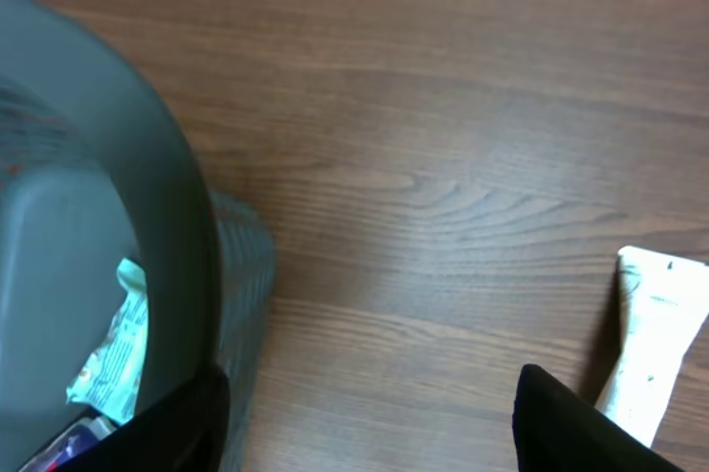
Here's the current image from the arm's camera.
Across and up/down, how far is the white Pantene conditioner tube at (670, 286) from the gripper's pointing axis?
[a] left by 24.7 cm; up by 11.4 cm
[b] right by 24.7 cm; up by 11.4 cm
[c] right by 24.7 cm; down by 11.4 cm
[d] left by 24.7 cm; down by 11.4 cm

c

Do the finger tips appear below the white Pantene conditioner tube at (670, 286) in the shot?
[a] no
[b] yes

b

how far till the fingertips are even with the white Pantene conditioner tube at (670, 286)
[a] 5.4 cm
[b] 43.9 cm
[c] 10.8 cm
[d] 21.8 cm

d

